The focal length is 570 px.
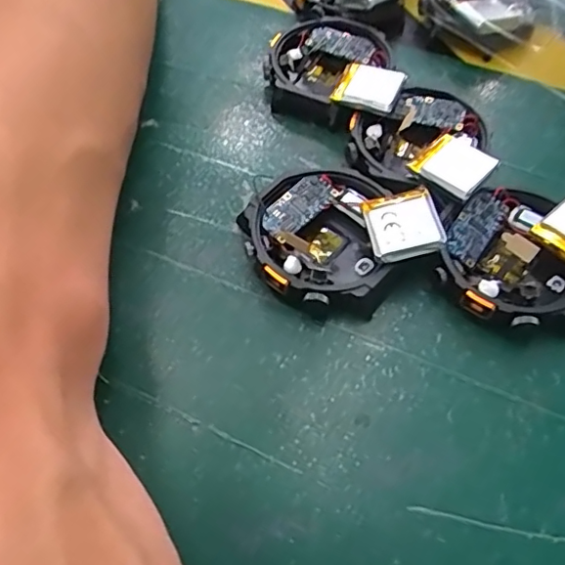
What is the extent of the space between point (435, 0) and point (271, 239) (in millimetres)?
147

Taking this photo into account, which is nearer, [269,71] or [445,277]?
[445,277]

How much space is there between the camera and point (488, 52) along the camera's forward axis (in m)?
0.22

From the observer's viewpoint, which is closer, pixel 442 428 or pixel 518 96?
pixel 442 428

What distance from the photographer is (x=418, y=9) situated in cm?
25.4

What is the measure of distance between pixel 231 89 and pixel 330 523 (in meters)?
0.17

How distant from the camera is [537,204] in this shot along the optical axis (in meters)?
0.19

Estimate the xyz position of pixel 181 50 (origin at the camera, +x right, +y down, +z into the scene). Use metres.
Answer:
(-0.044, -0.101, 0.250)

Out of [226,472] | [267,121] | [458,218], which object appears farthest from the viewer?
[267,121]

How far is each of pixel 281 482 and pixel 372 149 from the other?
0.12m

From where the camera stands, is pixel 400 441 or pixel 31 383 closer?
pixel 31 383

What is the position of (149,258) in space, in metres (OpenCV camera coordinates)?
(-0.044, -0.008, 0.189)

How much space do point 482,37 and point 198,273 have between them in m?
0.14

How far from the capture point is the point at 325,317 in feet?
0.56

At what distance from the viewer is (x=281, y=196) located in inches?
7.32

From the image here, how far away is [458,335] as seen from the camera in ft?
0.56

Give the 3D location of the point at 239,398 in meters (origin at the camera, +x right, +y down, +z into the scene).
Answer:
(-0.012, 0.033, 0.162)

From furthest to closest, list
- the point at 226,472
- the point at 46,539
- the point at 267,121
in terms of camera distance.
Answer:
1. the point at 267,121
2. the point at 226,472
3. the point at 46,539

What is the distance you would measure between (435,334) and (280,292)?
0.159 ft

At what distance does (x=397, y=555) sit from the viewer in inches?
5.52

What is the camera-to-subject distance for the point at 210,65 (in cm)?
24.2

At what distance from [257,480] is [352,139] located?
11.9 cm

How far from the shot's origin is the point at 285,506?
14.7cm
